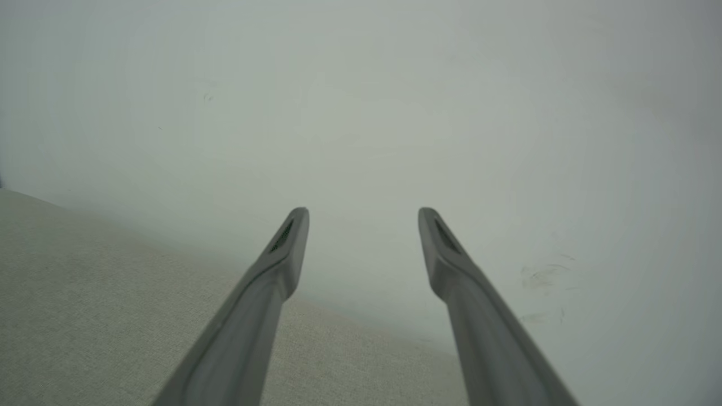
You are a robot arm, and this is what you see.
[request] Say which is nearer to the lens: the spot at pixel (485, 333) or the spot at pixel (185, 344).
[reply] The spot at pixel (485, 333)
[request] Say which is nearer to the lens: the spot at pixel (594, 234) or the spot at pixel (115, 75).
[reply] The spot at pixel (594, 234)
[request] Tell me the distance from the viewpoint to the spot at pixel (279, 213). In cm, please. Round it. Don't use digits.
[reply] Fifty-nine centimetres
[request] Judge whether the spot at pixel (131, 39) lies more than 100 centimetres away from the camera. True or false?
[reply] False
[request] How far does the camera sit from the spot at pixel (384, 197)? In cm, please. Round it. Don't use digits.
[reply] Fifty-four centimetres
